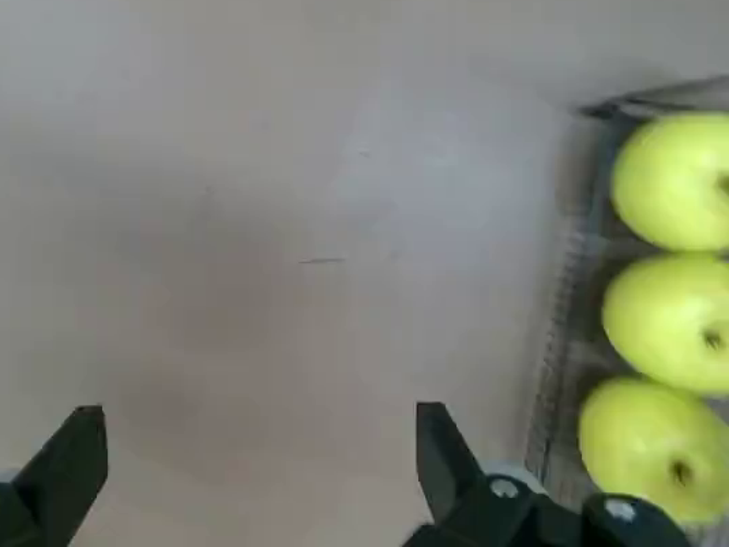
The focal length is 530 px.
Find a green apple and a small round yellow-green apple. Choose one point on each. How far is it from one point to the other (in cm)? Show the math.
Green apple: pixel (669, 184), depth ≈ 38.7 cm
Small round yellow-green apple: pixel (667, 302), depth ≈ 39.5 cm
Gap across the image ≈ 8.8 cm
Depth gap = 39.5 − 38.7 = 0.8 cm
Distance = √(gap across the image² + depth gap²) = √(8.8² + 0.8²) = 8.8 cm
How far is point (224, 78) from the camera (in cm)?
51.5
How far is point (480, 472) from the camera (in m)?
0.10
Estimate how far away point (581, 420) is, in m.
0.46
